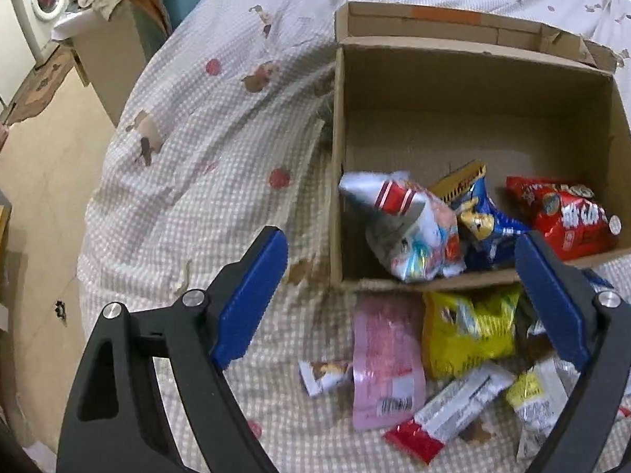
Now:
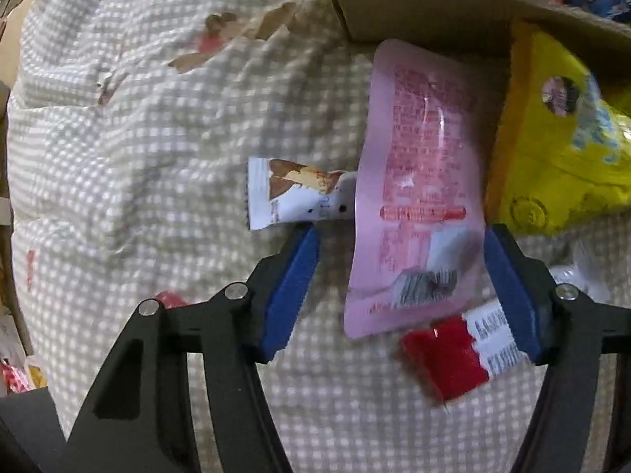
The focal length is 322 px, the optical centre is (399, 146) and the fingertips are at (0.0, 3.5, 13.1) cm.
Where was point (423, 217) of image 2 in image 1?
[387, 374]
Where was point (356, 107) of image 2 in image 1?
[349, 321]
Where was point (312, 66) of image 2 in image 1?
[323, 301]
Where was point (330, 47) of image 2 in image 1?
[331, 288]
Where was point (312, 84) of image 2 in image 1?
[324, 311]
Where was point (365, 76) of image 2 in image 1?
[352, 303]
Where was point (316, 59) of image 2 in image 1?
[325, 296]
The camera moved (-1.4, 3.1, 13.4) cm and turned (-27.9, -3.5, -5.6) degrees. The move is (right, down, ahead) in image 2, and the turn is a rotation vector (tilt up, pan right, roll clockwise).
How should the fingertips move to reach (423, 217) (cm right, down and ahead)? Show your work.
Same point in image 1: (387, 374)
Lens distortion: too large to triangulate
Depth by eye ≈ 11.2 cm
Right of the camera = (x − centre x) × depth / focal length = (423 − 399) × 11.2 / 322 = 0.8 cm
Down from the camera = (y − centre y) × depth / focal length = (217 − 146) × 11.2 / 322 = 2.5 cm
Offset = (right, down, depth) − fingertips = (0.8, 2.5, 11.2) − (0.0, 3.5, 13.1) = (0.8, -1.0, -1.9) cm
Between the fingers? maybe
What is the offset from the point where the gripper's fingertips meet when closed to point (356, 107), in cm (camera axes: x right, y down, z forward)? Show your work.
Same point in image 1: (349, 321)
Lens distortion: too large to triangulate
Depth by eye ≈ 13.9 cm
Right of the camera = (x − centre x) × depth / focal length = (356 − 399) × 13.9 / 322 = -1.9 cm
Down from the camera = (y − centre y) × depth / focal length = (107 − 146) × 13.9 / 322 = -1.7 cm
Offset = (right, down, depth) − fingertips = (-1.9, -1.7, 13.9) − (0.0, 3.5, 13.1) = (-1.9, -5.2, 0.8) cm
Between the fingers? no
